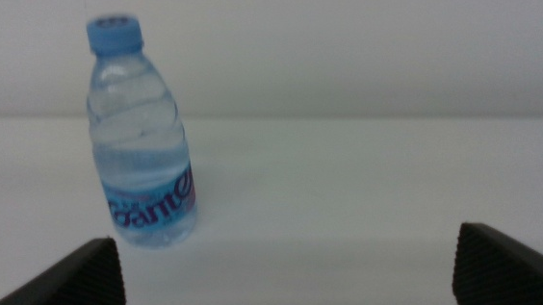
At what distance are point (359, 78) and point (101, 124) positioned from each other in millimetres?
343

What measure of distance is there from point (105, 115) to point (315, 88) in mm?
313

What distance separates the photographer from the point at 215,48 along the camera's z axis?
52.8cm

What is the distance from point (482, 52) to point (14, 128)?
56.3cm

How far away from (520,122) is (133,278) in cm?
45.7

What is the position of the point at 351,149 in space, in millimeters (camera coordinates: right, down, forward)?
(87, -3, 472)

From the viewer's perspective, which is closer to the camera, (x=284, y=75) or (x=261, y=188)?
(x=261, y=188)

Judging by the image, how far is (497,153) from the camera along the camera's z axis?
1.510ft

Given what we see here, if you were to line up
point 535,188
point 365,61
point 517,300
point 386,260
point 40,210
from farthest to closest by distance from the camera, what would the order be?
point 365,61
point 535,188
point 40,210
point 386,260
point 517,300

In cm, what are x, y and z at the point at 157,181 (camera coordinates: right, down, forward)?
(-8.4, 2.1, 32.1)

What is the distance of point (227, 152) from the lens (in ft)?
1.530

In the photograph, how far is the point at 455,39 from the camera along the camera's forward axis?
52.2 cm

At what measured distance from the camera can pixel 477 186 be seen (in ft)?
1.358

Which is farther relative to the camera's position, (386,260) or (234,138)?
(234,138)

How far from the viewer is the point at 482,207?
0.390 m

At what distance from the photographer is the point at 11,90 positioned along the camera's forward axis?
1.837 feet

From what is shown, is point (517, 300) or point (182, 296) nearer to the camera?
point (517, 300)

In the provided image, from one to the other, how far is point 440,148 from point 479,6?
17.4 cm

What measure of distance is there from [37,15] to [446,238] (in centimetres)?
50.0

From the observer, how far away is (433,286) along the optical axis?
1.029 feet

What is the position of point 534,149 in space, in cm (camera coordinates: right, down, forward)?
(27.9, -0.3, 46.6)

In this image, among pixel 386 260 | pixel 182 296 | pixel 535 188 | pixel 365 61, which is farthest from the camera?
pixel 365 61

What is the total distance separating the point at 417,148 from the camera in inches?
18.57
